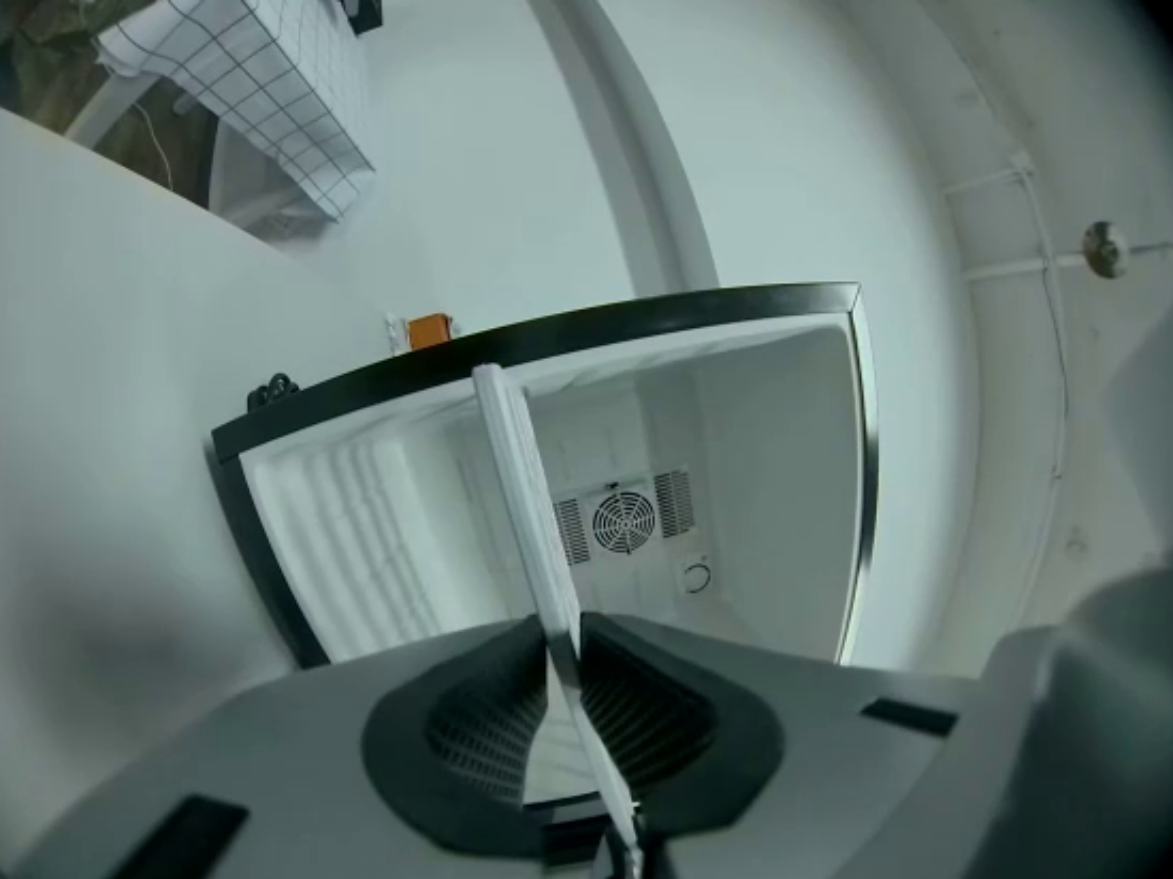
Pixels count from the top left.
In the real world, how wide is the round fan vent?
8.3 centimeters

